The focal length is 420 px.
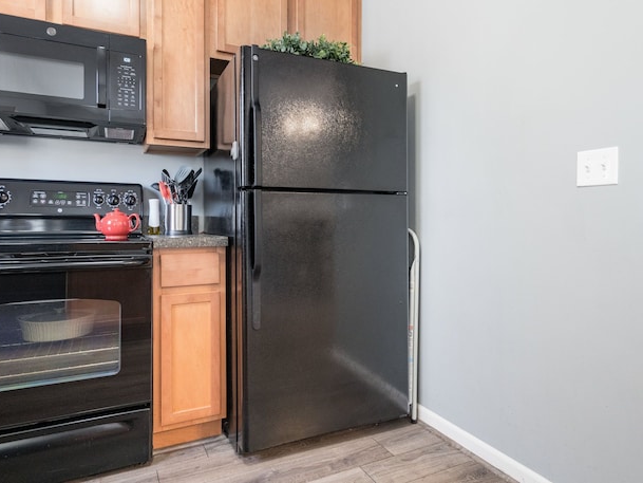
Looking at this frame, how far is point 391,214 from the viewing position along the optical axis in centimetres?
184

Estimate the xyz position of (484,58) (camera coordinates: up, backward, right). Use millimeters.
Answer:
(731, -1662, 651)

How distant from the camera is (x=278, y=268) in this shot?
1637 millimetres

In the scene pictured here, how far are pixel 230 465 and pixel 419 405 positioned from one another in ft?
3.04

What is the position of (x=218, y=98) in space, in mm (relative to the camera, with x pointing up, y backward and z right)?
(671, -1957, -487)

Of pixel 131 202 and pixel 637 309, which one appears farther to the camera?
pixel 131 202

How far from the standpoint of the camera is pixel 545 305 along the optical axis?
144 cm

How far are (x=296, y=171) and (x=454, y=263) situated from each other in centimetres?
80

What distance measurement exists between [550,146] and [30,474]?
2117 millimetres

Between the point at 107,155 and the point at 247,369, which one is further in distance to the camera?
the point at 107,155

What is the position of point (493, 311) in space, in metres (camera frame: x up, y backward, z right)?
(-0.27, -1.63, 0.68)

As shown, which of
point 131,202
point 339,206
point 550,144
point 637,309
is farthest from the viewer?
point 131,202

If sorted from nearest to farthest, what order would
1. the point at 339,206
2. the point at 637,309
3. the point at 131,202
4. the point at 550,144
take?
the point at 637,309 → the point at 550,144 → the point at 339,206 → the point at 131,202

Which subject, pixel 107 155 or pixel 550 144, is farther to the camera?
pixel 107 155

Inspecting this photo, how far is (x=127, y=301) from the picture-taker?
5.17 feet

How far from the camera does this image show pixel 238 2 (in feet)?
6.71

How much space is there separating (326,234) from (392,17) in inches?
49.6

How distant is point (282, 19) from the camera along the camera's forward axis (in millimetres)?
2145

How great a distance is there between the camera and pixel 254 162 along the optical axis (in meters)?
1.58

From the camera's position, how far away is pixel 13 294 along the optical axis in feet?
4.62

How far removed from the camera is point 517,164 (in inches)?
60.1

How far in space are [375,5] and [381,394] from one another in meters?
2.02

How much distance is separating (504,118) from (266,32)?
1256 mm
